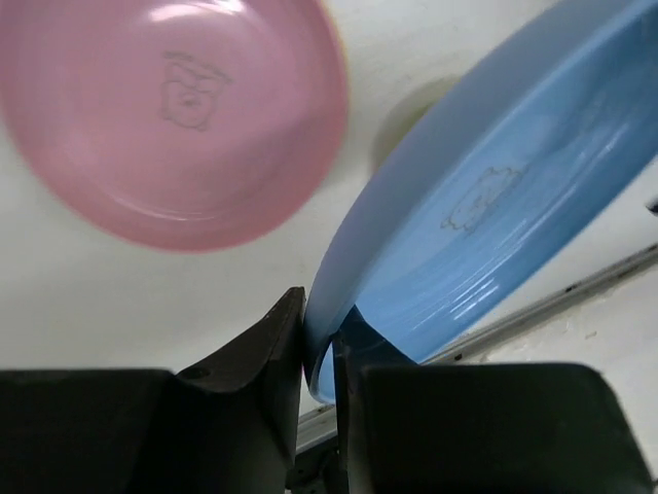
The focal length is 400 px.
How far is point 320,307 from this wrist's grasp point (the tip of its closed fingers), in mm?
42

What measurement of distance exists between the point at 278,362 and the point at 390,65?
0.284 meters

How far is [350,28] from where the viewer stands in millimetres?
289

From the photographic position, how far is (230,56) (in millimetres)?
271

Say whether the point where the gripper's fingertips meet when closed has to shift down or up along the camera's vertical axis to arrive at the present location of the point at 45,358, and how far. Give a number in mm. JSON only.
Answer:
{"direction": "down", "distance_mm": 70}

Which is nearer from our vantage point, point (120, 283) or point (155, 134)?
point (155, 134)

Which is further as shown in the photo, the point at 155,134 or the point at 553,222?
the point at 155,134

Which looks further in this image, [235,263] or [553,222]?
[235,263]

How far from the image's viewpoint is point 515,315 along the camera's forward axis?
44.9cm

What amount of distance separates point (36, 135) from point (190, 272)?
13.8 cm

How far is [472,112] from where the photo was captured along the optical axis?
0.269ft

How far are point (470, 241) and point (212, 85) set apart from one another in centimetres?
20.1

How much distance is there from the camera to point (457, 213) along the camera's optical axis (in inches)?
7.29

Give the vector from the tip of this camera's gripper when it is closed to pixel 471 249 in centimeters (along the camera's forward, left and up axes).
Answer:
(5.9, -7.8, 1.8)

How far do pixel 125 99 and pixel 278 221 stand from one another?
129mm

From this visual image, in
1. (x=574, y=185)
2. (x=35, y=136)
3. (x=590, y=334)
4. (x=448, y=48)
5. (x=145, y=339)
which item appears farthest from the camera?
(x=590, y=334)

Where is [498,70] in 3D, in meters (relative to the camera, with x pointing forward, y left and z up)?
(0.085, -0.035, 0.039)

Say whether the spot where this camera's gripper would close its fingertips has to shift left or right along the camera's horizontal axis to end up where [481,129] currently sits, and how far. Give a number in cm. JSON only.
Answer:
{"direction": "right", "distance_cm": 3.5}

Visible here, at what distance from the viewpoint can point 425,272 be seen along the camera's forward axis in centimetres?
19.2

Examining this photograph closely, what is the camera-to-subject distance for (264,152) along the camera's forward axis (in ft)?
0.976

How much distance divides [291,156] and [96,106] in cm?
13.2

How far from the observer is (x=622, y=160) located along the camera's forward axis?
0.190 metres

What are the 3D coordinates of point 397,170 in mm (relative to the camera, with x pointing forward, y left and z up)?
(94, -15, 19)

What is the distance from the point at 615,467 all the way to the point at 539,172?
7.66 inches

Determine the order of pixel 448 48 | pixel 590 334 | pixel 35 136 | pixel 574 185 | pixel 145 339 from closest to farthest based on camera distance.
pixel 574 185 < pixel 35 136 < pixel 448 48 < pixel 145 339 < pixel 590 334

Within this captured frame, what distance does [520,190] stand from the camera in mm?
200

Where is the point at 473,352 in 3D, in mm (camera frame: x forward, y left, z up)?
(453, -160, -113)
